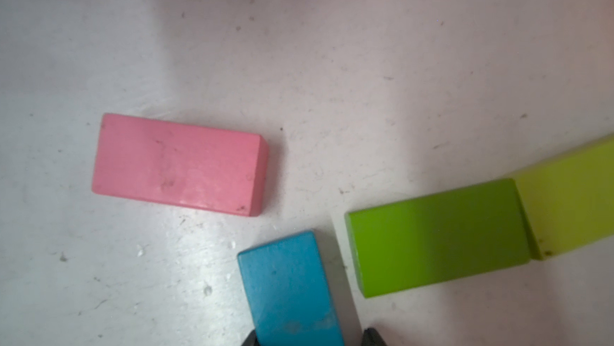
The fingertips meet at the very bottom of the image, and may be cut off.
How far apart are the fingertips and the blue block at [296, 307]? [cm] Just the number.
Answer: 2.2
